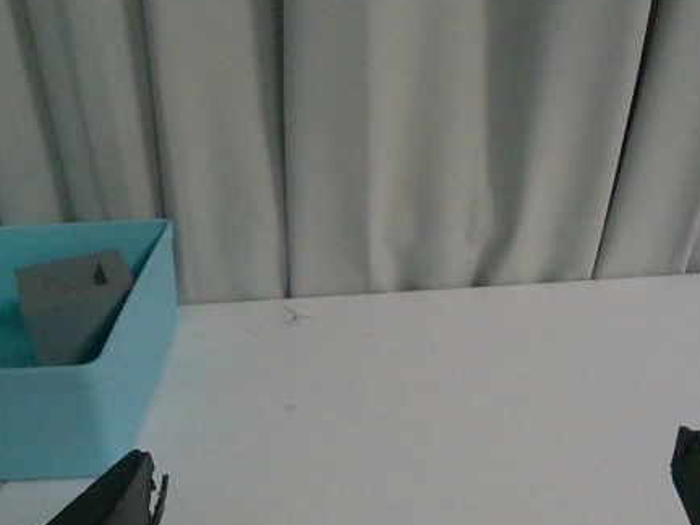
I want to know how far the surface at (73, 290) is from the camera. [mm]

519 millimeters from the camera.

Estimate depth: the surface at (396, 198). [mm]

The camera is 635 millimeters from the surface at (396, 198).

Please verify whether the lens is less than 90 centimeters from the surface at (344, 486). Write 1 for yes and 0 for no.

1

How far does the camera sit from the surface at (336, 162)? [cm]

60.1 centimeters, roughly.

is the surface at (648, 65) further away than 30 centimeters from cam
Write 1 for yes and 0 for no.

1

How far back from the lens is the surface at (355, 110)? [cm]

Estimated at 57.8 centimeters.

